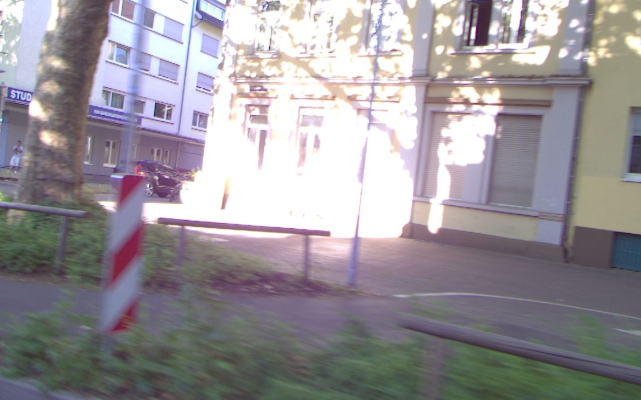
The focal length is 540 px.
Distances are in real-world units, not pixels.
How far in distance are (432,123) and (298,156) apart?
4843mm

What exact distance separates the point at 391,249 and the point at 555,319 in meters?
6.32

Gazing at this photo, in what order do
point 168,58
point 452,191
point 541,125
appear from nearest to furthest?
1. point 541,125
2. point 452,191
3. point 168,58

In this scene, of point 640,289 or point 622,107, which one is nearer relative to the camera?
point 640,289

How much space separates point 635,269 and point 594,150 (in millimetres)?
3023

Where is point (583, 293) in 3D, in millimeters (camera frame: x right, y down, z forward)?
(4753, 1628, 10258)

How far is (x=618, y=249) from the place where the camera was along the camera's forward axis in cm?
1431

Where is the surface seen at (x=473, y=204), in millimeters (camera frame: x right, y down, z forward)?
(4342, 122, 15827)

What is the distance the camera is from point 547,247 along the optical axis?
14.8 m

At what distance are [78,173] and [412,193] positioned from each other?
10445 millimetres

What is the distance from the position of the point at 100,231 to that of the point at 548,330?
6.22 meters

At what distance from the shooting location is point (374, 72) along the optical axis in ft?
25.7

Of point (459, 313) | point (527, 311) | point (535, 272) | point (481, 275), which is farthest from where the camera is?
point (535, 272)

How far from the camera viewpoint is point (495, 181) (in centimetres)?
1586

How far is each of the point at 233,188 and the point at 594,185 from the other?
38.2 feet

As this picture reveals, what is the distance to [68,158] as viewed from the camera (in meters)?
8.52

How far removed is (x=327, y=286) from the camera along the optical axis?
7.62 meters

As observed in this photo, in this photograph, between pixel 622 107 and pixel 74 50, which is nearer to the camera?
pixel 74 50

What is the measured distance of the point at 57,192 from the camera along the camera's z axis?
335 inches

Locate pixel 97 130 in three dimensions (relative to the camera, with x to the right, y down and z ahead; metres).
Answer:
(-13.40, -3.99, 31.65)

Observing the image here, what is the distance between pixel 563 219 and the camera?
14.7m

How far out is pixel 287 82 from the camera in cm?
1885

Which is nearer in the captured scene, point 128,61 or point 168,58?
point 128,61
